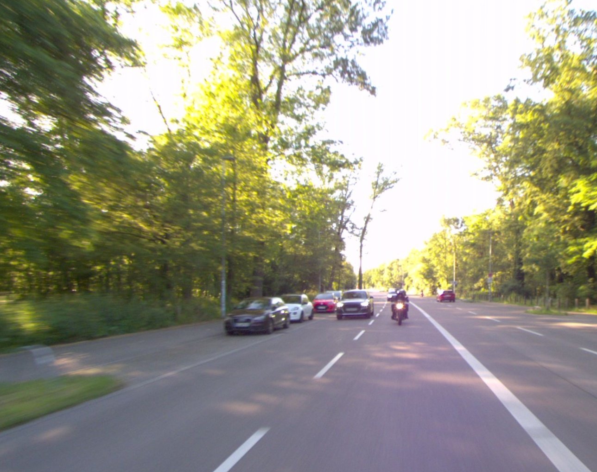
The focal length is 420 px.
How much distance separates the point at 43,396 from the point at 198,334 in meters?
9.72

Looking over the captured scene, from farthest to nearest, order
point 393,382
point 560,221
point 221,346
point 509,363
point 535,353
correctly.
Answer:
point 560,221, point 221,346, point 535,353, point 509,363, point 393,382

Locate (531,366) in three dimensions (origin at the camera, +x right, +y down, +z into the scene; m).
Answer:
(4.67, 2.58, 7.41)

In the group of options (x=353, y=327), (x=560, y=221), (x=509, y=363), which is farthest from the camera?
(x=560, y=221)

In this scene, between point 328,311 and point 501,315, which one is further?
point 328,311

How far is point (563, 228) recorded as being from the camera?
24086mm

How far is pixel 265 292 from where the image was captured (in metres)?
35.0

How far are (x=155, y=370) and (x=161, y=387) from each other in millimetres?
2035

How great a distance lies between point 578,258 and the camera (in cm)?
2353

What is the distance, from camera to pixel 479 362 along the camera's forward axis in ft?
27.3

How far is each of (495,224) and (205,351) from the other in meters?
71.9

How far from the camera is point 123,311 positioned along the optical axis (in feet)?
62.7

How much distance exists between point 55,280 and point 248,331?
13728 millimetres

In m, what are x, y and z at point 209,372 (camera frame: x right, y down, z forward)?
(-1.80, 2.98, 9.68)

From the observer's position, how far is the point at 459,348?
10.3 m

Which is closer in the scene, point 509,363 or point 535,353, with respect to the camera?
point 509,363

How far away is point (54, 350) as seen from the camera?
13531mm

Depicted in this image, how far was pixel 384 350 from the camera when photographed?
36.7 ft

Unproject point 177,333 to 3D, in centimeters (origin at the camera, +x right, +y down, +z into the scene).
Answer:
(-442, 387, 1791)

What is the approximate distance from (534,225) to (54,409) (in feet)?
93.4

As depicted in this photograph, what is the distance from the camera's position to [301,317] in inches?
855

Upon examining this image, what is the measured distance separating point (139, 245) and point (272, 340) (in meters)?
9.94
